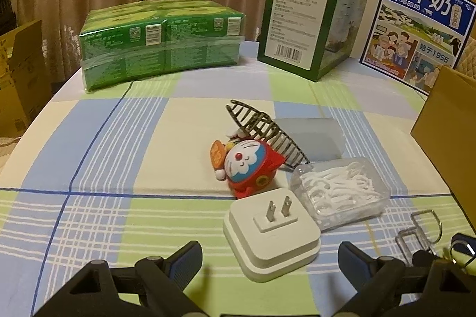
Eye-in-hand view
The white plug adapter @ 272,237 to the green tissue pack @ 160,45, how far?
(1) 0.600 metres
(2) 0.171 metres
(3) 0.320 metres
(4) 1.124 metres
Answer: 3
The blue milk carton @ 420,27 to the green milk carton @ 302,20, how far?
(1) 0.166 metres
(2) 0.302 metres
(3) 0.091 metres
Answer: 2
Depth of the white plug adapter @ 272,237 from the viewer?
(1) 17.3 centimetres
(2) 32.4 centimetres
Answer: 1
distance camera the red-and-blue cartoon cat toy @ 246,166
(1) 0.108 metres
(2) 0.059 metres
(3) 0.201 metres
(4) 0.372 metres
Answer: 3
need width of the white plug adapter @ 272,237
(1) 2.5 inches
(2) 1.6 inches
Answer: 1
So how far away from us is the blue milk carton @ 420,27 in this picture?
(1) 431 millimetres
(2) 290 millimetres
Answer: 1
